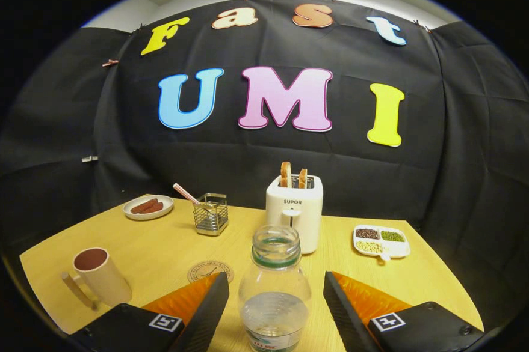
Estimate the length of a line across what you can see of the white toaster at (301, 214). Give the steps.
Physical size ≈ 11.9 cm
Endpoints: (266, 214), (321, 214)
Size in the image = 321 - 266 = 55 px
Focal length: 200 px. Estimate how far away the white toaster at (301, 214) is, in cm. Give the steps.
Depth = focal length × physical size / size in the image = 200 × 11.9 / 55 = 43.3 cm
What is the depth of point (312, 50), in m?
0.580
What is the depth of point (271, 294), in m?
0.119
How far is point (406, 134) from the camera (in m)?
0.640
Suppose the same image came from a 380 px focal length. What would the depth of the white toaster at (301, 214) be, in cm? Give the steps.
Depth = focal length × physical size / size in the image = 380 × 11.9 / 55 = 82.2 cm
